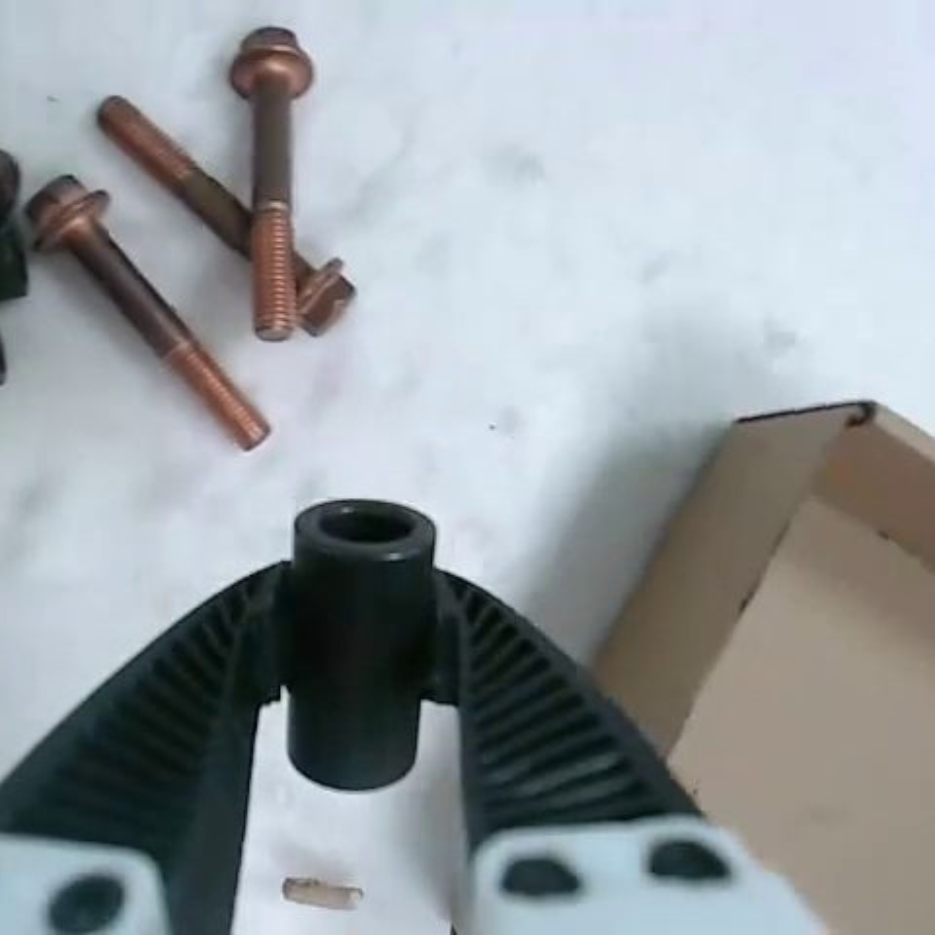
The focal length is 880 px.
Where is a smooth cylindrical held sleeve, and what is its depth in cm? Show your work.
Pixel: (363, 653)
Edges: (358, 790), (369, 500)
Span in pixels = √((369 − 358)² + (790 − 500)²) = 290 px
Actual span ≈ 4.1 cm
Distance = focal length × actual span / span in pixels = 880 × 4.1 / 290 = 12.4 cm
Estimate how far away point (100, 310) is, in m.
0.209
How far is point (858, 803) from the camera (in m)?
0.244
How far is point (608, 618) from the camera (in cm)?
23.2
